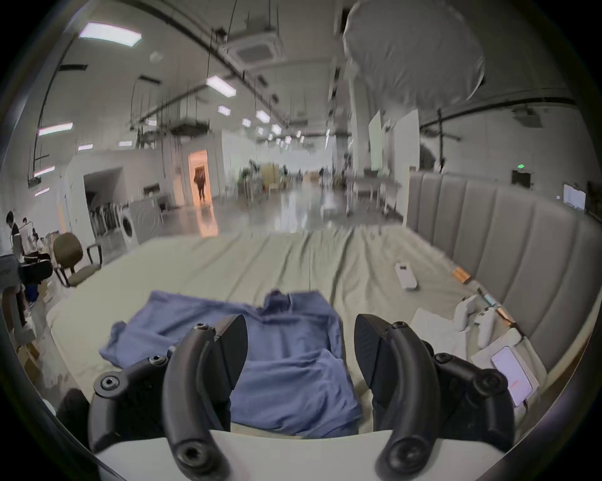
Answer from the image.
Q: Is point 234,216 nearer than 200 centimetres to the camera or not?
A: no
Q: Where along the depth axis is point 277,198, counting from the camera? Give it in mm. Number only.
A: 5787
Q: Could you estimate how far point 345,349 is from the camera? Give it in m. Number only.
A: 0.329
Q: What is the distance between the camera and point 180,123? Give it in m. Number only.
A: 4.597
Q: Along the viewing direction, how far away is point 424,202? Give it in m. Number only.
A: 0.759
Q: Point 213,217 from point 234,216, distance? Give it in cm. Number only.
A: 72.1
